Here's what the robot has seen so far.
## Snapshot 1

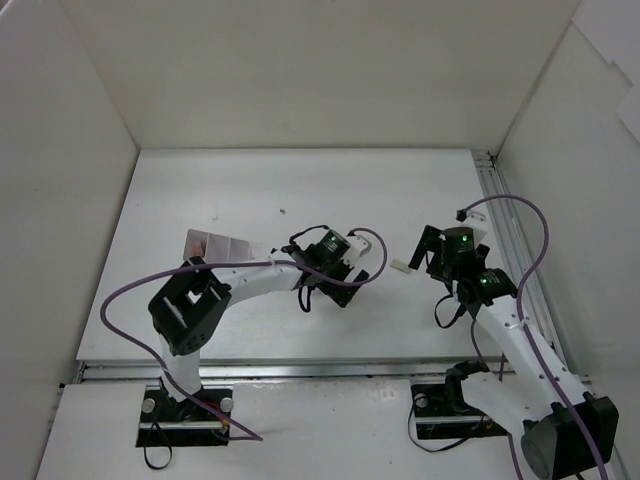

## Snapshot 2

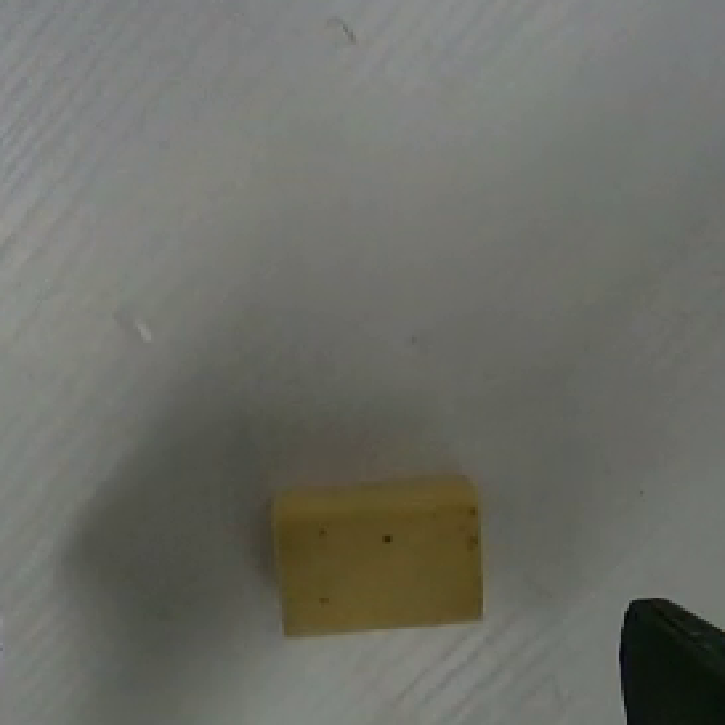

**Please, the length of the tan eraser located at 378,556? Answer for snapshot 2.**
3.2 cm

